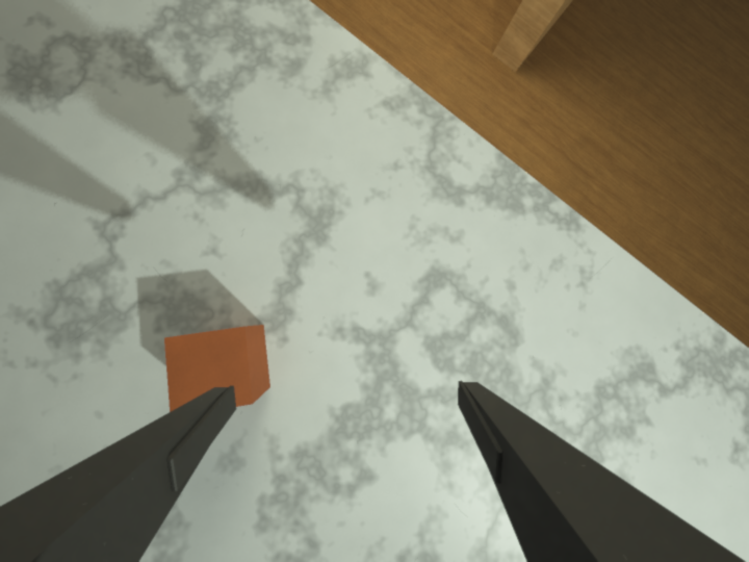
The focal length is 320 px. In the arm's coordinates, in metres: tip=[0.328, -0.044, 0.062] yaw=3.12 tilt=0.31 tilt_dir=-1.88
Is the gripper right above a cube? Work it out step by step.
Cube: pixel (217, 364)
Spot straight below the gripper: (345, 357)
Gap right in the picture ~ -0.071 m
Gap up in the picture ~ 0.002 m
Picture right, in the arm's axes = (cos(yaw), sin(yaw)) = (cos(3.12), sin(3.12)) = (-1.000, 0.022)
Picture up, in the arm's axes = (-sin(yaw), cos(yaw)) = (-0.022, -1.000)
Move = gap right * picture right + gap up * picture up = -0.071 * (-1.000, 0.022) + 0.002 * (-0.022, -1.000) = (0.071, -0.004) m
Target = tip + move = (0.328, -0.044) + (0.071, -0.004) = (0.399, -0.048) m
Length of the move = sqrt(0.071**2 + (-0.004)**2) = 0.071 m
Lined up (within 0.02 m)? 0.071 >= 0.02, so no
